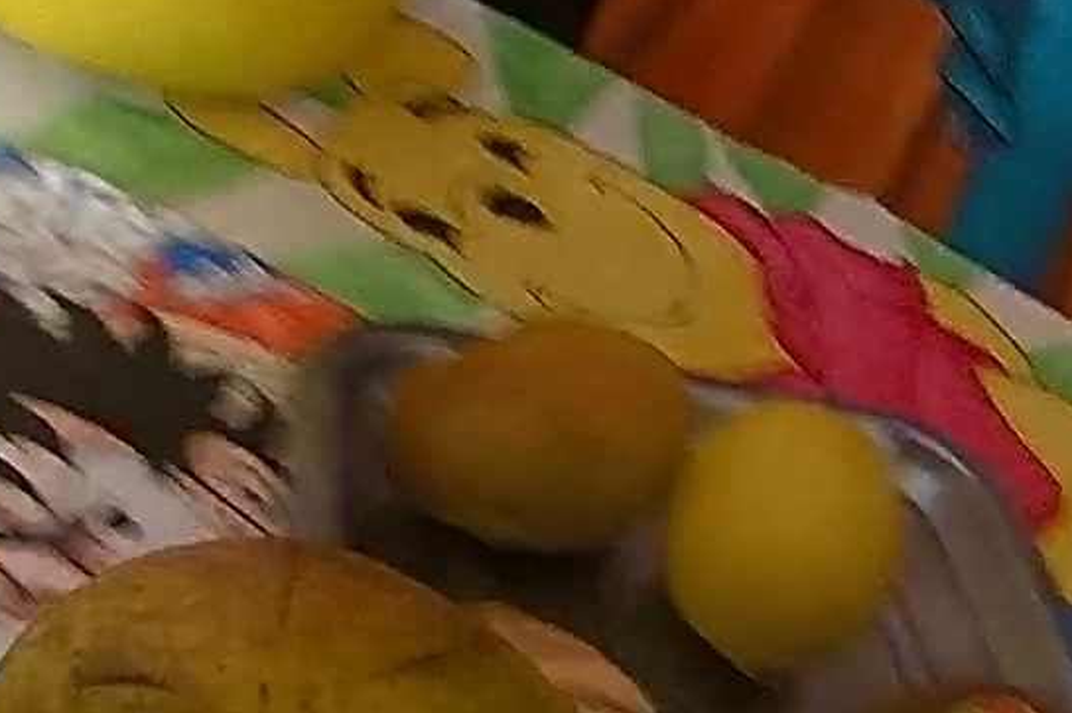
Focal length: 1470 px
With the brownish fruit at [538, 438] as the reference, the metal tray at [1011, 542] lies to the right in the picture.
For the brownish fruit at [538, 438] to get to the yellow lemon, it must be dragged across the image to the right.
